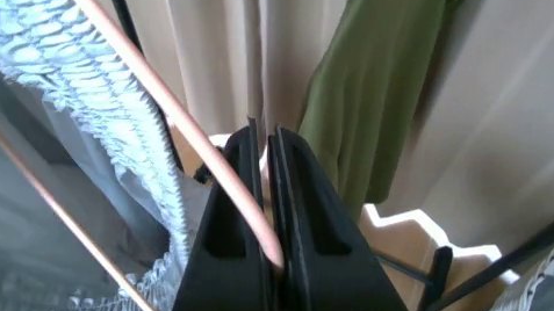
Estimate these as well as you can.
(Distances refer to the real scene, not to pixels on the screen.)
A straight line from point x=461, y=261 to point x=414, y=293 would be 5.7 inches long.
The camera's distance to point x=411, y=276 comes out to 40.7 inches.
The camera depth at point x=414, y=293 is 40.2 inches.
